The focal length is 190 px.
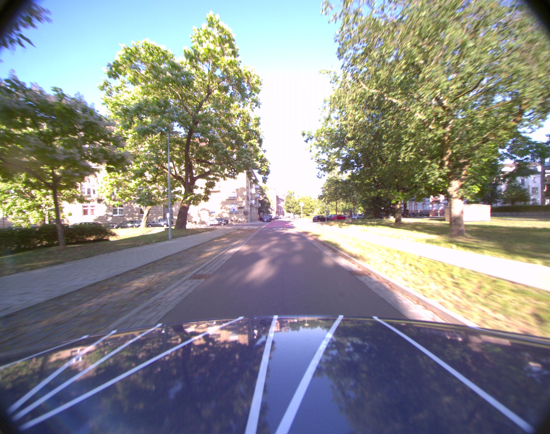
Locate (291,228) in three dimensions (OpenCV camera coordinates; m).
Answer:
(1.78, 1.10, 22.33)

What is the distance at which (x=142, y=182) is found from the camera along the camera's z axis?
618 inches

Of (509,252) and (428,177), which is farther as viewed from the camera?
(428,177)

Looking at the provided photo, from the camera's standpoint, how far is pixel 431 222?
20.1 meters

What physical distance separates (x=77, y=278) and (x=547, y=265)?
1217 centimetres

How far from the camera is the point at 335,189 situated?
27.0m

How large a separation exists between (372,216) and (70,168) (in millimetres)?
37689

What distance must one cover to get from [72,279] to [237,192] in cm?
3944

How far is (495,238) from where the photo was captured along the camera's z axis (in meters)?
8.78

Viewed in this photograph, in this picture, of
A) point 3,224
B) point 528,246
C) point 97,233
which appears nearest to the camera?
point 528,246

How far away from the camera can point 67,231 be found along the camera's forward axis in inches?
371

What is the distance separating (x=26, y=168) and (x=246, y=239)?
1042cm

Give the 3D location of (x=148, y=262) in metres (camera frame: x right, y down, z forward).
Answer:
(-4.76, 1.62, 7.20)

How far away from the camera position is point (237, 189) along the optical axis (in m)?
43.8

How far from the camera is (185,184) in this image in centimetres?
1883

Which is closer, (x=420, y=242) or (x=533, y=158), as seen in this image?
(x=420, y=242)

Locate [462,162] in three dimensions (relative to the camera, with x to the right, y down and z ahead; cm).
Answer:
(793, -242, 823)

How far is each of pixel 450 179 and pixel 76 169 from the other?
14.8 metres

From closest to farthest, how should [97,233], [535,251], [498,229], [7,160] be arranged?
[535,251] → [7,160] → [97,233] → [498,229]

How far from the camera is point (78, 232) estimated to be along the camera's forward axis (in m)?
9.83

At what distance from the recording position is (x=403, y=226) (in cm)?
1620

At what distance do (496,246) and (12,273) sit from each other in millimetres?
15408

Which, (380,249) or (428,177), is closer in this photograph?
(380,249)
